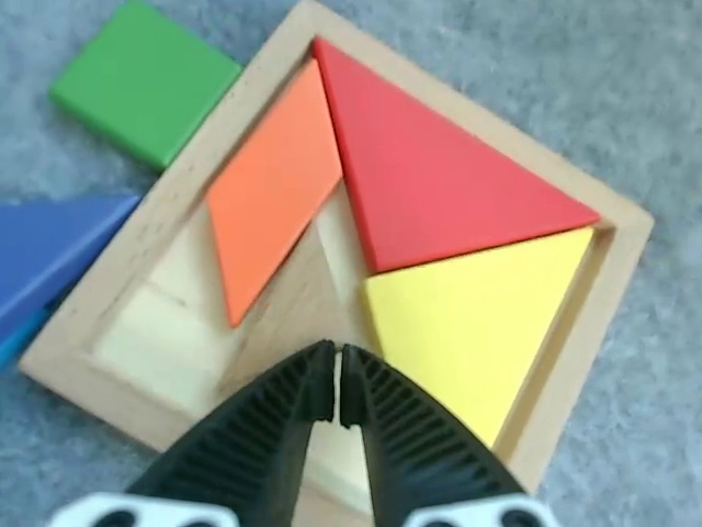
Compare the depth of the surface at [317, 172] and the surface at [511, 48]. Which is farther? Looking at the surface at [317, 172] and the surface at [511, 48], the one further back is the surface at [511, 48].
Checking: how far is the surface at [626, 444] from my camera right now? The surface at [626, 444] lies at roughly 140 millimeters from the camera.
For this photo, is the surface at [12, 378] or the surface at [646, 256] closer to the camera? Weighing the surface at [12, 378] against the surface at [646, 256] for camera distance, the nearer is the surface at [12, 378].
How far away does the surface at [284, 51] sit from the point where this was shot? The surface at [284, 51] has a depth from the camera of 135 millimeters.
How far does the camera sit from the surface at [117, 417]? The surface at [117, 417] lies at roughly 111 millimeters from the camera.
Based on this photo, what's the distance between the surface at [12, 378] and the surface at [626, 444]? Taking depth into account, the surface at [12, 378] and the surface at [626, 444] are 161 millimeters apart.
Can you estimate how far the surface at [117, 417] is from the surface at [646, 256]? The distance separating the surface at [646, 256] and the surface at [117, 417] is roughly 153 millimeters.
